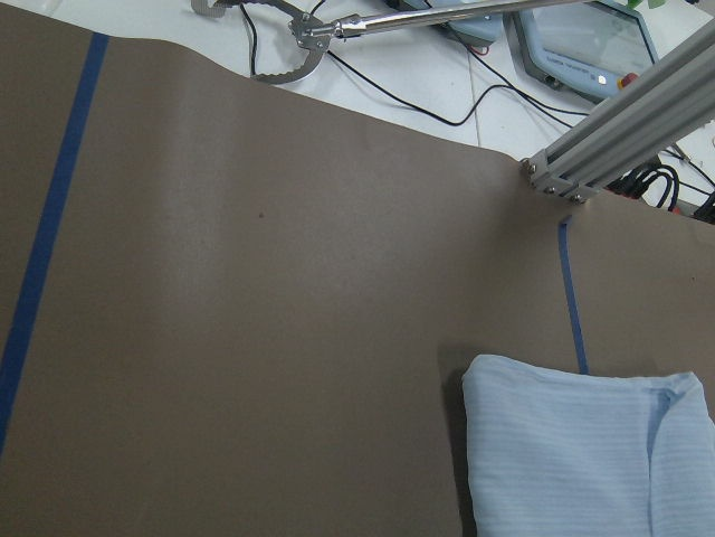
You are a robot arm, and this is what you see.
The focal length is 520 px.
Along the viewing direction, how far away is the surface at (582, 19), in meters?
about 0.822 meters
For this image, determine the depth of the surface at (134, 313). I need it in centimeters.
about 29.6 centimeters
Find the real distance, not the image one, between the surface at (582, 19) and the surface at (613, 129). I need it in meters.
about 0.530 meters
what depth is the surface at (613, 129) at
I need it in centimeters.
about 40.6 centimeters
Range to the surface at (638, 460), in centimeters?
about 41.5 centimeters
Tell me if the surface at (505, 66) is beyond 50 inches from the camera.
no
